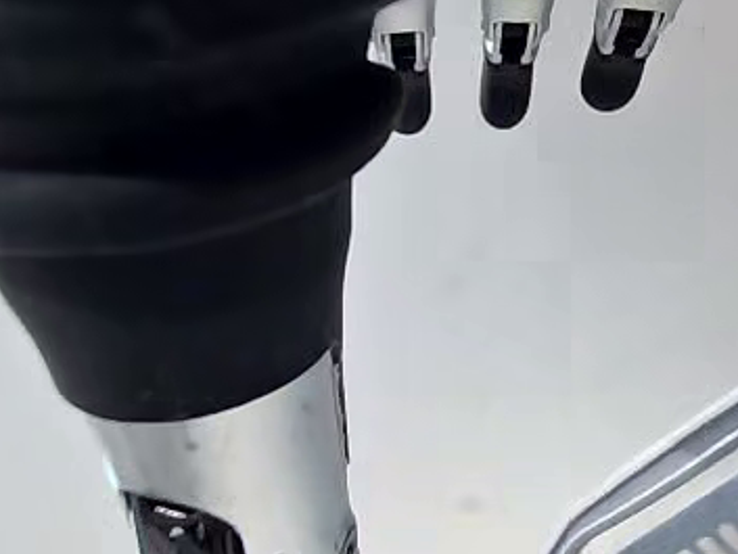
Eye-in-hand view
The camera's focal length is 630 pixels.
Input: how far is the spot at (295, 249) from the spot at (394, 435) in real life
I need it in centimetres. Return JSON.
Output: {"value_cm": 61.8}
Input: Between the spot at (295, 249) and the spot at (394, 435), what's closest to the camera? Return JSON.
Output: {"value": "spot at (295, 249)"}
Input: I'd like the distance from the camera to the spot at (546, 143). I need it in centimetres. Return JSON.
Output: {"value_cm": 64.9}
